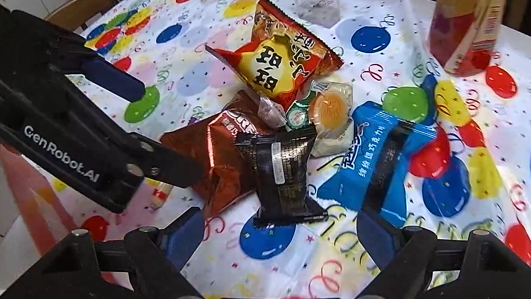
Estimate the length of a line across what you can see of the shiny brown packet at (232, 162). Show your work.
True size ≈ 6.6 cm
Endpoints: (206, 118), (250, 192)
Apparent size = √((250 − 206)² + (192 − 118)²) = 86 px
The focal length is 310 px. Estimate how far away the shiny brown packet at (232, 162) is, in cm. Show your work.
Distance from the camera = focal length × true size ÷ apparent size = 310 × 6.6 ÷ 86 = 23.8 cm
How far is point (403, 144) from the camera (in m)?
0.211
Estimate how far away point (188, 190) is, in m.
0.256
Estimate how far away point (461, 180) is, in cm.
20.9
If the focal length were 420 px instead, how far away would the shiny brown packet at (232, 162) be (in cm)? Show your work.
Distance from the camera = focal length × true size ÷ apparent size = 420 × 6.6 ÷ 86 = 32.2 cm
